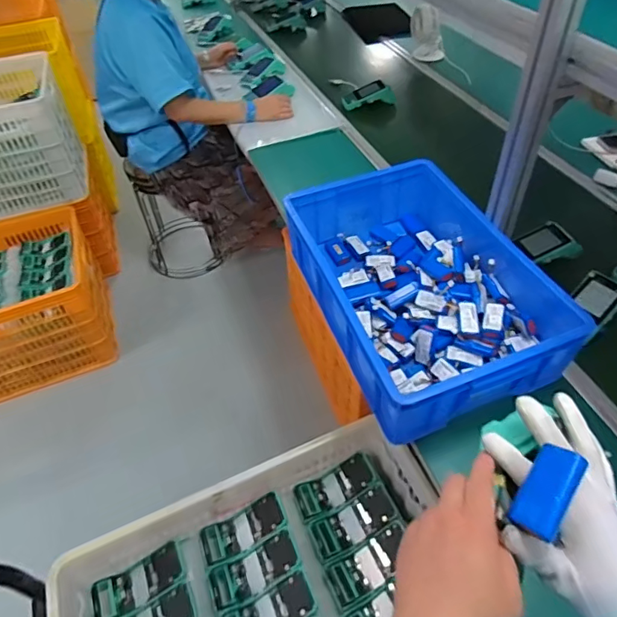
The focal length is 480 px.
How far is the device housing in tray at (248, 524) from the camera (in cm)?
93.6
